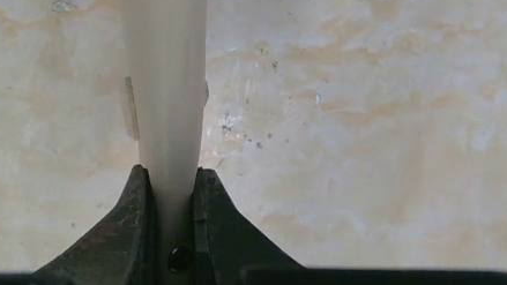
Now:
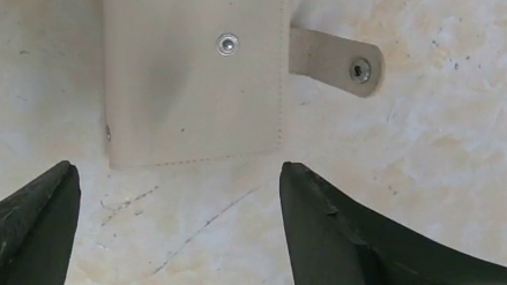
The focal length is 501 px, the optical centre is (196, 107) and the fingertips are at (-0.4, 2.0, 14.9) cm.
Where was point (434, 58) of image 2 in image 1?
[230, 141]
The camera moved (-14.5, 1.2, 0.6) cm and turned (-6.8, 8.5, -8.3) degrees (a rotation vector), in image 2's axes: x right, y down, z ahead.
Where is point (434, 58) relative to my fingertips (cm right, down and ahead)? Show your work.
Same point in image 1: (230, 141)
Lens distortion: small
Corrected for the turn = (230, 141) rotated by (6.8, -8.5, 8.3) degrees = (155, 81)
Disparity in x = 155 − 434 = -279 px
Pixels from centre = 155 − 196 = -41 px
Depth = (focal length × move right − pixels from centre × move ahead) / disparity = (501 × (-14.5) − (-41) × 0.6) / (-279) = (-7264.5 − (-24.6)) / (-279) = -7239.9 / (-279) = 25.9 cm
Right of the camera = (x − centre x) × depth / focal length = (434 − 196) × 25.9 / 501 = 12.3 cm
Down from the camera = (y − centre y) × depth / focal length = (58 − 107) × 25.9 / 501 = -2.5 cm
Offset = (right, down, depth) − fingertips = (12.3, -2.5, 25.9) − (-0.4, 2.0, 14.9) = (12.7, -4.5, 11.0) cm
Would closing now pinch that exact spot? no
